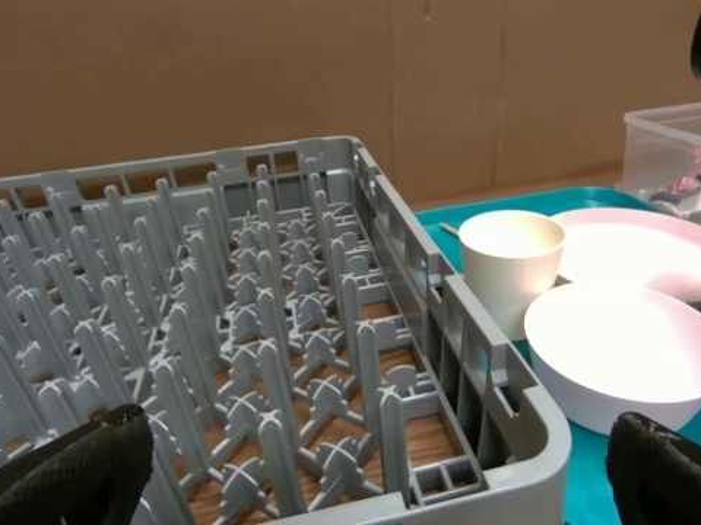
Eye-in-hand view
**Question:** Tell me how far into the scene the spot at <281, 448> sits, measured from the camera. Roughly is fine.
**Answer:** roughly 204 mm

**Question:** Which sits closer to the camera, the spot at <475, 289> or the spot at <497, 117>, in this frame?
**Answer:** the spot at <475, 289>

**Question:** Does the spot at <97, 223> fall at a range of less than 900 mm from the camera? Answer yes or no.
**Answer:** yes

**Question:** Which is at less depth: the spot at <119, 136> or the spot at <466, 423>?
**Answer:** the spot at <466, 423>

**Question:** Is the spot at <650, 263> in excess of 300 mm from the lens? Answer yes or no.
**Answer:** yes

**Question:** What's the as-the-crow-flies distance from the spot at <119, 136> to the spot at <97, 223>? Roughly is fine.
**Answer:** roughly 102 mm

